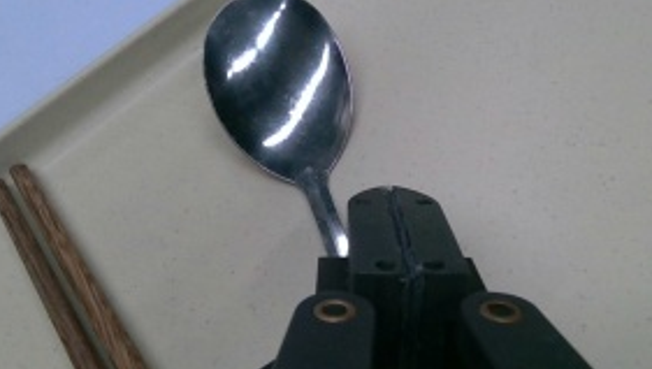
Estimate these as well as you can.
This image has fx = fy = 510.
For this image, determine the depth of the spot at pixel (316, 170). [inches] Approximately 4.8 in.
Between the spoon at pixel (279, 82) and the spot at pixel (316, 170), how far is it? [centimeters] Approximately 2.3 cm.
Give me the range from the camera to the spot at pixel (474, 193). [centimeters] Approximately 11.7 cm.
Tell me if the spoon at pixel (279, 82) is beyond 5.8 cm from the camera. Yes.
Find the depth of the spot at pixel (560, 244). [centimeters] Approximately 10.8 cm.
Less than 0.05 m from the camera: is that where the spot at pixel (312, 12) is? No.
